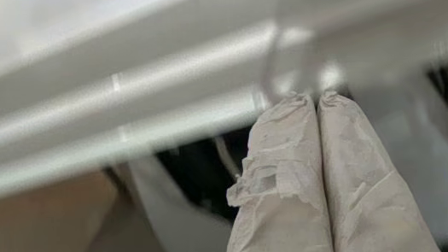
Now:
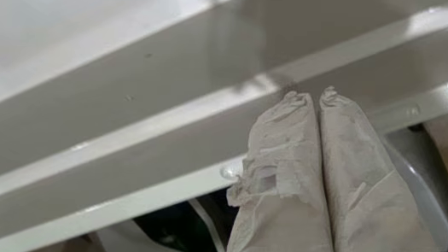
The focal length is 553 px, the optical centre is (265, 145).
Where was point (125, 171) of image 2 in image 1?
[166, 100]
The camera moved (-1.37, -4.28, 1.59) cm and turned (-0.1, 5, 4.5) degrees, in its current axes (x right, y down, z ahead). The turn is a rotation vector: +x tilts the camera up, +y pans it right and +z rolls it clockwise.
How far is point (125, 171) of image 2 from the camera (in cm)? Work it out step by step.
In image 1: (166, 100)
Lens distortion: small
Without the rotation = (166, 100) rotated by (0.1, -5, -4.5) degrees = (112, 108)
Parallax in y = 108 − 171 = -63 px
Pixels from centre = 108 − 145 = -37 px
Depth = (focal length × move down − pixels from centre × move ahead) ÷ parallax = (553 × (-4.28) − (-37) × 1.59) ÷ (-63) = (-2366.84 − (-58.83)) ÷ (-63) = -2308.01 ÷ (-63) = 36.6 cm
